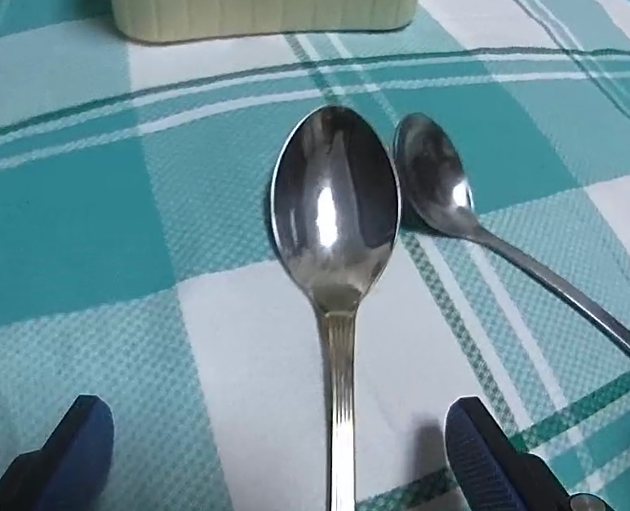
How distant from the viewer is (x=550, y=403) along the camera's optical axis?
0.450ft

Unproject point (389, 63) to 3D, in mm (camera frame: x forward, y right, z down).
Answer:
(225, 36, -91)

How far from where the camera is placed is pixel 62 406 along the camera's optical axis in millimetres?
120

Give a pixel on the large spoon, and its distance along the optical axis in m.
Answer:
(334, 212), 0.153 m

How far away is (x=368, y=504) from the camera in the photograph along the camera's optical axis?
0.116 metres

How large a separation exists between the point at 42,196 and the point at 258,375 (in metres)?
0.100

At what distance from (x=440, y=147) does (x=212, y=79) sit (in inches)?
4.02

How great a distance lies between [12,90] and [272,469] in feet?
0.640

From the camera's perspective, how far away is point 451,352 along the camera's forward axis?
143mm

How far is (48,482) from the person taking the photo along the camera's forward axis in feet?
0.244

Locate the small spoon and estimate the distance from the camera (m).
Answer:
(432,174), 0.161 m

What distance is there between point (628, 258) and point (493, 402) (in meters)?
0.095

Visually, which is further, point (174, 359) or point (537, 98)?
point (537, 98)

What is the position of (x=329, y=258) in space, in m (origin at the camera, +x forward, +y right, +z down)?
(0.149, 0.004, 0.001)

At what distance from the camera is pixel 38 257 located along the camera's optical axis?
14.5cm

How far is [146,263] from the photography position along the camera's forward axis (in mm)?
149

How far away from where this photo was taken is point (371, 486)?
0.119m

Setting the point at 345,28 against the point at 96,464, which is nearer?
the point at 96,464

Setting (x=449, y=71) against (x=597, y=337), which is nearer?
(x=597, y=337)
